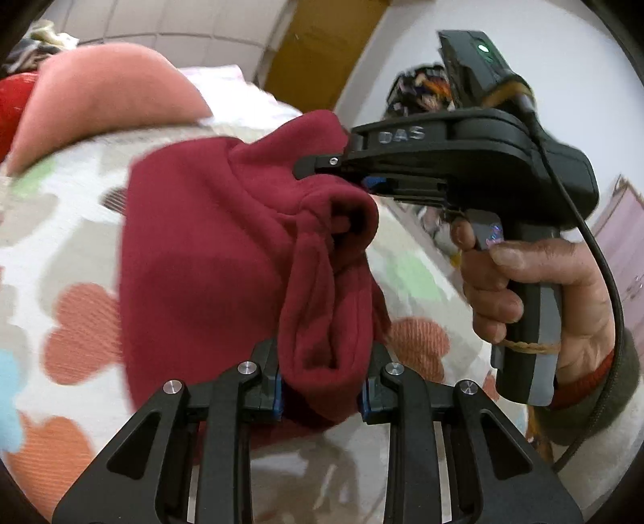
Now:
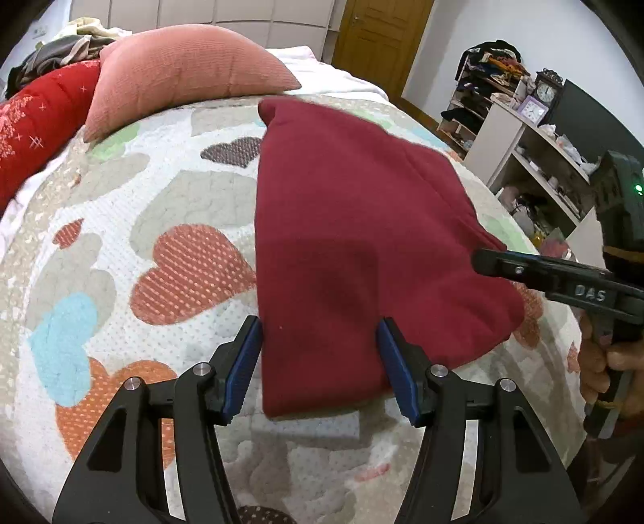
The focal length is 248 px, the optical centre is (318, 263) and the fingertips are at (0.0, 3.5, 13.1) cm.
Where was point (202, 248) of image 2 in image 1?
[95, 309]
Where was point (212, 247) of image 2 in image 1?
[102, 308]
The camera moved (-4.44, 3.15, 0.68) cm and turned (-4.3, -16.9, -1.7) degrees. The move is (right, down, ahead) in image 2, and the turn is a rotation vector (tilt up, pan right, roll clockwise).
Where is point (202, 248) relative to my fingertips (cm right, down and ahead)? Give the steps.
In image 1: (95, 309)
Lens distortion: too large to triangulate
Depth by eye: about 17.3 cm
Right of the camera: about -8.7 cm
Down from the camera: about -1.1 cm
Offset = (right, down, depth) - fingertips = (-8.7, -1.1, 17.3) - (0.0, 3.5, 13.1) = (-8.7, -4.6, 4.2) cm
Between the fingers? no
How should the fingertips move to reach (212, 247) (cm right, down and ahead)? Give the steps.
In image 1: (102, 308)
Lens distortion: too large to triangulate
Depth by eye: about 17.6 cm
Right of the camera: about -8.0 cm
Down from the camera: about -1.2 cm
Offset = (right, down, depth) - fingertips = (-8.0, -1.2, 17.6) - (0.0, 3.5, 13.1) = (-8.0, -4.7, 4.5) cm
Between the fingers? no
